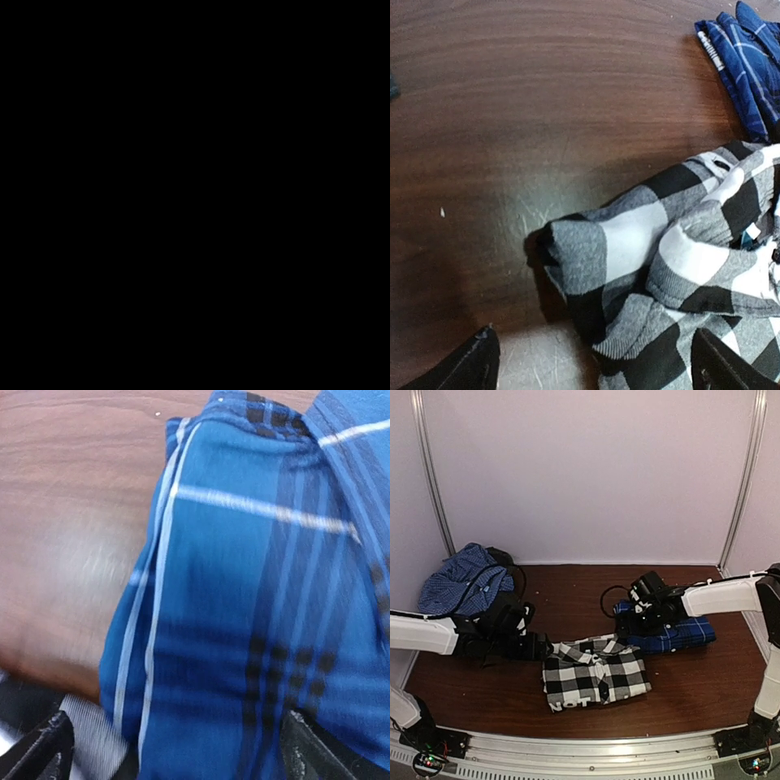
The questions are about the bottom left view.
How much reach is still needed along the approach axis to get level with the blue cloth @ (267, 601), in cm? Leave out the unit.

1.1

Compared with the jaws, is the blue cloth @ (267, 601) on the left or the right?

right

